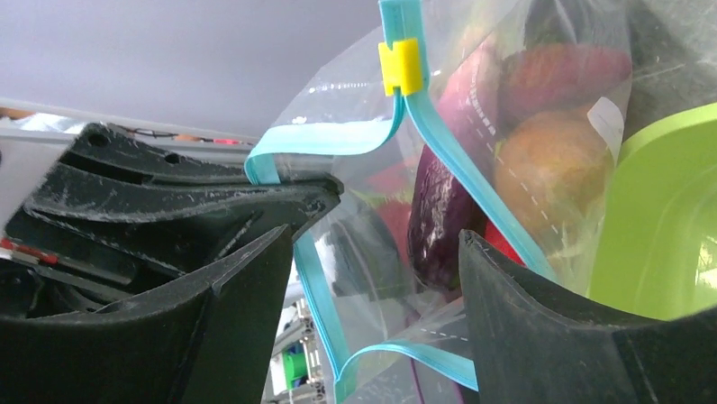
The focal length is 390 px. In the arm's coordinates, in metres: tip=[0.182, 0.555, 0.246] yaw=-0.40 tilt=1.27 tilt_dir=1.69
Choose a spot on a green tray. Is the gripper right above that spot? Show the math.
Green tray: pixel (680, 254)
Where the gripper would land: (596, 232)
Error right in the image: about 0.015 m
Error up in the image: about -0.015 m
Image right, in the arm's axes = (cos(yaw), sin(yaw)) = (cos(-0.40), sin(-0.40)) = (0.921, -0.389)
Image up, in the arm's axes = (-sin(yaw), cos(yaw)) = (0.389, 0.921)
Move = error right * image right + error up * image up = 0.015 * (0.921, -0.389) + (-0.015) * (0.389, 0.921) = (0.008, -0.020) m
Target = tip + move = (0.182, 0.555) + (0.008, -0.020) = (0.190, 0.535) m
Length of the move = sqrt(0.008^2 + (-0.020)^2) = 0.022 m
Lined up (within 0.02 m)? 0.022 >= 0.02, so no
